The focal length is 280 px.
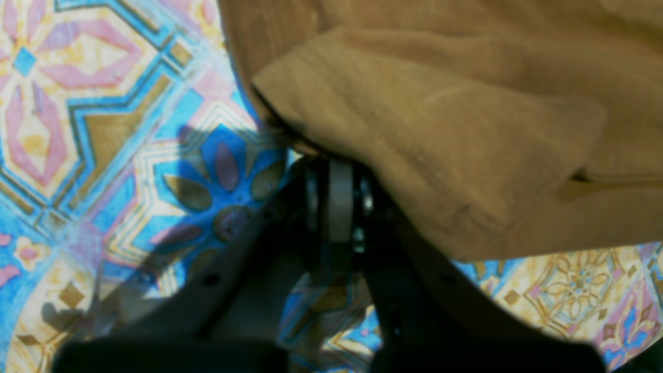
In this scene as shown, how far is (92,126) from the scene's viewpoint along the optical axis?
9.5 centimetres

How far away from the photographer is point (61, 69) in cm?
8.9

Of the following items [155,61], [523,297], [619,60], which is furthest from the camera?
[523,297]

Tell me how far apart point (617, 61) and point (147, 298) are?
22.5 cm

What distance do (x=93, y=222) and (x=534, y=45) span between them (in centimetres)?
18.5

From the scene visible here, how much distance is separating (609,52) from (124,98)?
19.9cm

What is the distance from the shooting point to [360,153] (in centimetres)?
9.7

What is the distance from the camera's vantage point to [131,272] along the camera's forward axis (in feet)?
0.353

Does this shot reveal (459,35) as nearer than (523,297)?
Yes

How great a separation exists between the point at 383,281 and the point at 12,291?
0.134 metres

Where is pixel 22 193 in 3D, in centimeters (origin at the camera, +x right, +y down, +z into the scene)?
(-10.8, 0.1, 9.4)

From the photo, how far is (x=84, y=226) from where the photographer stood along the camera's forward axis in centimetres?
10.0

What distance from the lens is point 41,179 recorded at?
0.310 ft

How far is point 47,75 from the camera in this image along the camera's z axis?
0.089 m

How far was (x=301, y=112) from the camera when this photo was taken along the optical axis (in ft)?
0.309

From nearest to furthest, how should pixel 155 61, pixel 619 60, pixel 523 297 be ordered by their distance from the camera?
pixel 155 61, pixel 619 60, pixel 523 297

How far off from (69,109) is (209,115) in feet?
0.142

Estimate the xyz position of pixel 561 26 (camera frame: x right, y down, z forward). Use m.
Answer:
(0.096, -0.070, 0.118)

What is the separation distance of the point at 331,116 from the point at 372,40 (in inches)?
1.29

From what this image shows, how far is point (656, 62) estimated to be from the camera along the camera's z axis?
4.98 inches

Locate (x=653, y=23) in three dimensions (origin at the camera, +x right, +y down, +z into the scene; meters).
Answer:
(0.147, -0.077, 0.127)

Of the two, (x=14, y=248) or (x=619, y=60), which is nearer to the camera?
(x=14, y=248)
